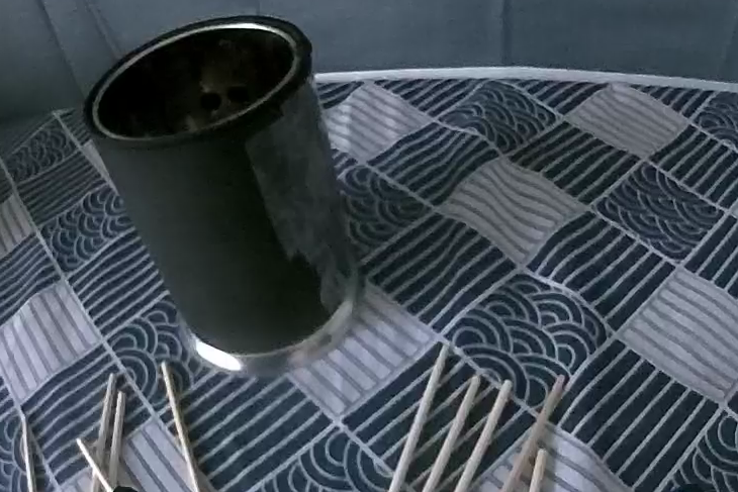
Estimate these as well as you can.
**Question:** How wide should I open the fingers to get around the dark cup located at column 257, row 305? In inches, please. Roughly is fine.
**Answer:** Maybe 4 in.

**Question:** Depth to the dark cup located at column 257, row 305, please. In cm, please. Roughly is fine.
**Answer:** Depth: 31 cm.

